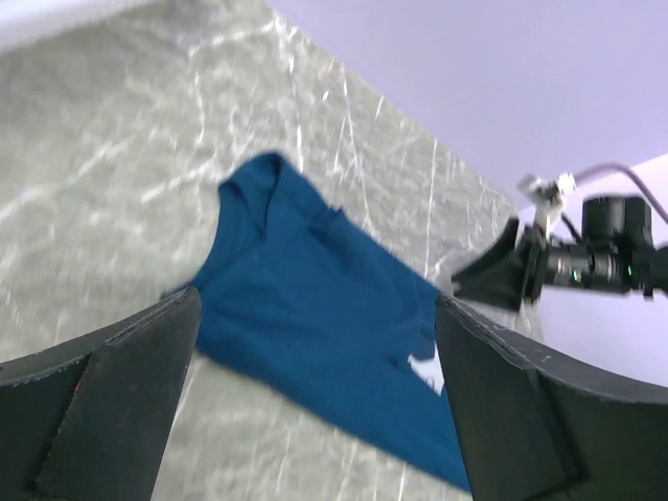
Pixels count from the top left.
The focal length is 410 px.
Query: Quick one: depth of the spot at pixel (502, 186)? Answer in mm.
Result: Estimated at 903 millimetres.
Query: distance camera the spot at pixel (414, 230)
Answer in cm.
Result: 60.2 centimetres.
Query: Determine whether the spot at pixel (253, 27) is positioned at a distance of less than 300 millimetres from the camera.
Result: no
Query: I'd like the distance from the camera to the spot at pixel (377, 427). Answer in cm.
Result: The spot at pixel (377, 427) sits about 42.2 centimetres away.
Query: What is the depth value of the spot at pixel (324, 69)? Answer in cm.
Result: About 57.0 centimetres from the camera.
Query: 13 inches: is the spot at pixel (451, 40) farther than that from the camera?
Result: yes
